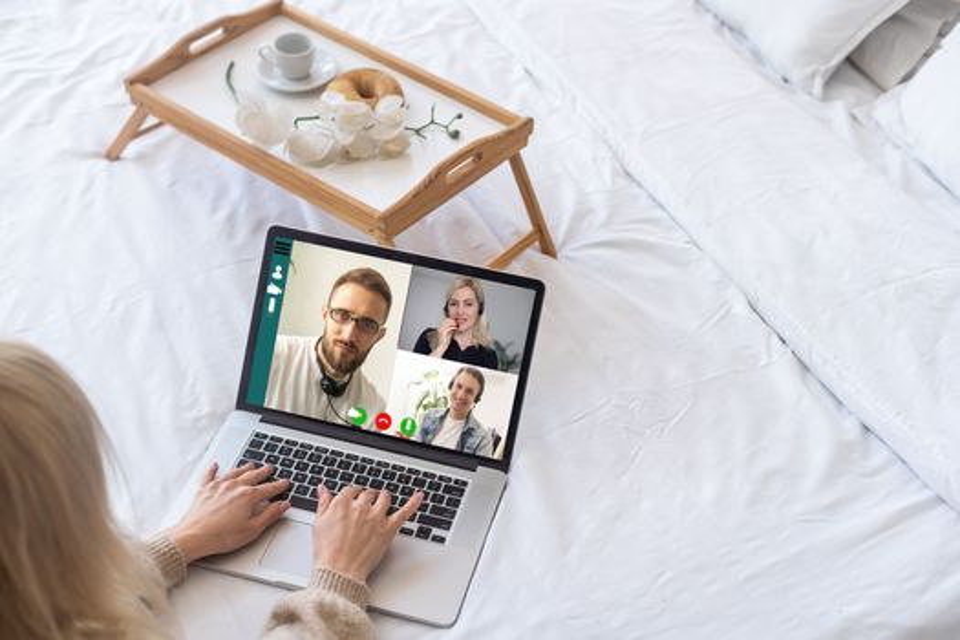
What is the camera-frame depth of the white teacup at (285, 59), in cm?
166.2
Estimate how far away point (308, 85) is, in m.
1.674
